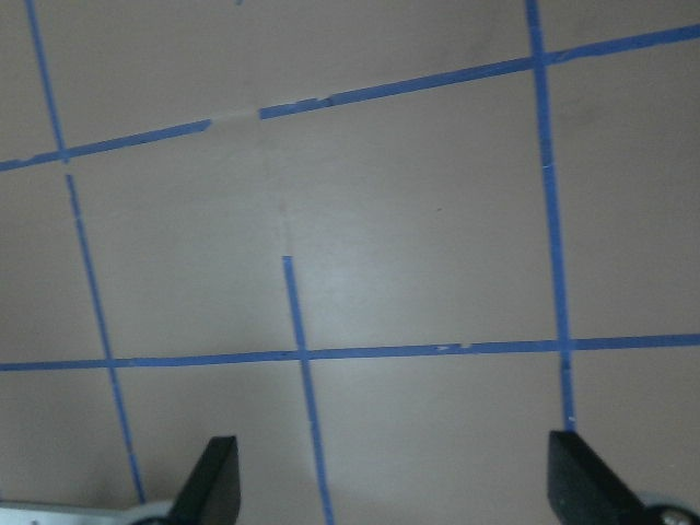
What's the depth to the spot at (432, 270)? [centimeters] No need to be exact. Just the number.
46
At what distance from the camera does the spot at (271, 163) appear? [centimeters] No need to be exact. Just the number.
48
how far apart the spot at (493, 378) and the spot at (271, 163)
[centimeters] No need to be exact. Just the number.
29
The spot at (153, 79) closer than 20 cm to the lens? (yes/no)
No
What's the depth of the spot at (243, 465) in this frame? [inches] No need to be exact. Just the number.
22
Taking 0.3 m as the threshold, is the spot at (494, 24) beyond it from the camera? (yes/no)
Yes
